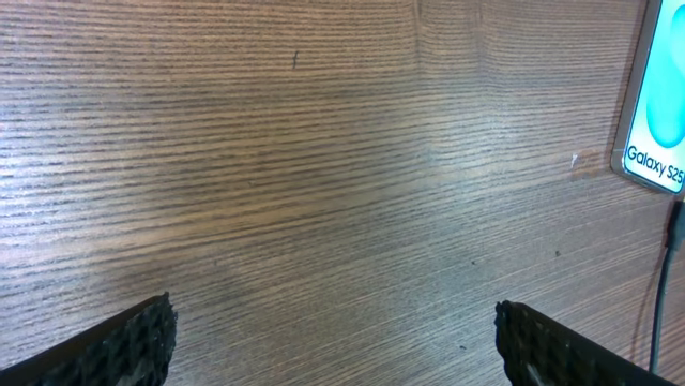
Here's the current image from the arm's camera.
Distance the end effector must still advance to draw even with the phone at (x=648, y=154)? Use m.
0.137
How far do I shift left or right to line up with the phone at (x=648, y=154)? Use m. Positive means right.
0.195
